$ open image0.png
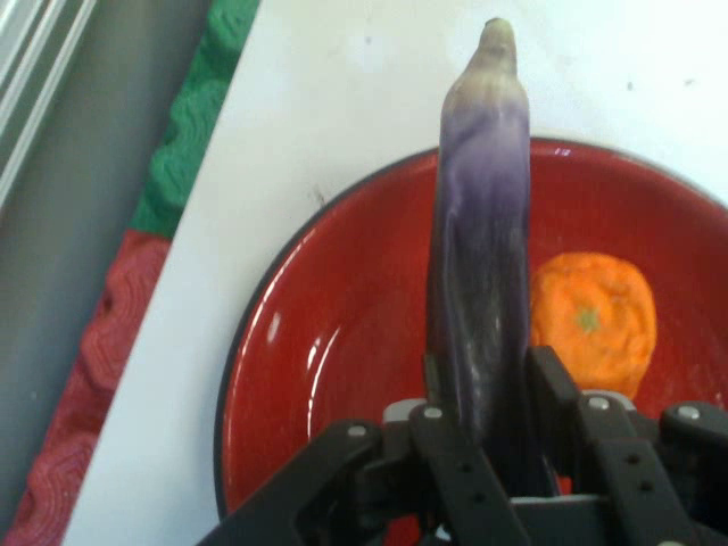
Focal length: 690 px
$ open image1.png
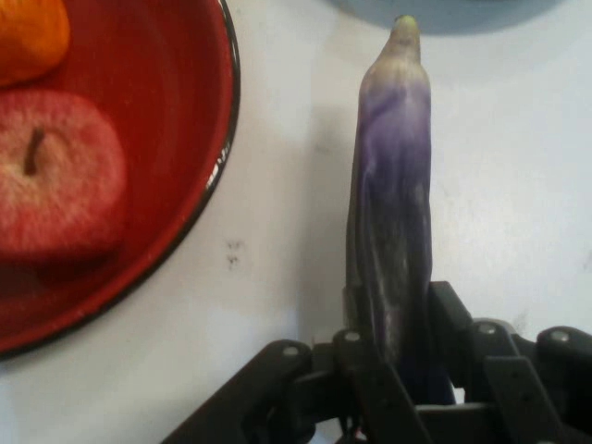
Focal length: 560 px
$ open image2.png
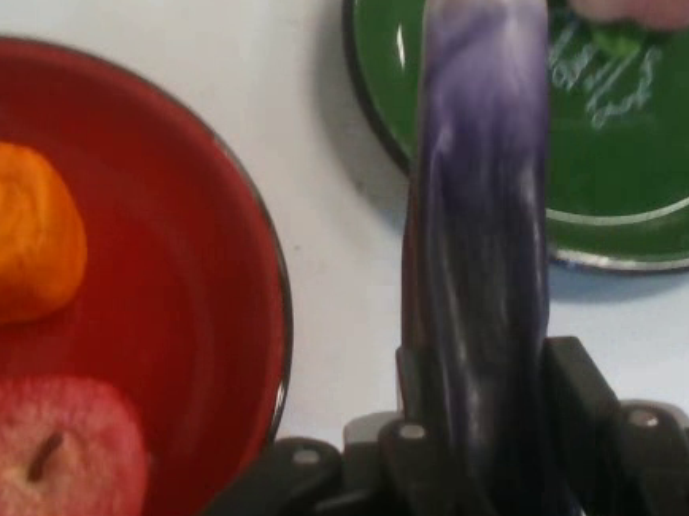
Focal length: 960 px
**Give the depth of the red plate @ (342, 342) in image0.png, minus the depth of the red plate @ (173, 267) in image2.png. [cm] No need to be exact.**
-8 centimeters

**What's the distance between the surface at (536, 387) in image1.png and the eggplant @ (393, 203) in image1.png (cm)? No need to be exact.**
9 centimeters

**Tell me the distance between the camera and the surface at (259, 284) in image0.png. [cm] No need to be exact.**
28 centimeters

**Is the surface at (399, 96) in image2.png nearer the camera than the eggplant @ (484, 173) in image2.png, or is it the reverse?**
The eggplant @ (484, 173) in image2.png

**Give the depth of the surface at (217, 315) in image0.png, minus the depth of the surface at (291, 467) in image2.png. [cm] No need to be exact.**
18 centimeters

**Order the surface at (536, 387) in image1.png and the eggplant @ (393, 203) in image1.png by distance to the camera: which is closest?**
The surface at (536, 387) in image1.png

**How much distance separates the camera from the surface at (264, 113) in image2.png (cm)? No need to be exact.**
42 centimeters

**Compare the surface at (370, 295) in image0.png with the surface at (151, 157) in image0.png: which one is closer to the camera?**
The surface at (370, 295) in image0.png

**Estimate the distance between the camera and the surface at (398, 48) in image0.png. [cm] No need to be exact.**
35 centimeters

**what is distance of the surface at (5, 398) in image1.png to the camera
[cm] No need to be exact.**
24 centimeters

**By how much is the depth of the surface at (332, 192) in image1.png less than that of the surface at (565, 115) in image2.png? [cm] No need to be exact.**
15 centimeters

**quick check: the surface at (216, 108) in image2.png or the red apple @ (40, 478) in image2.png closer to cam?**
The red apple @ (40, 478) in image2.png

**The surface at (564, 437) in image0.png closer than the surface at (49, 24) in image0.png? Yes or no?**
Yes

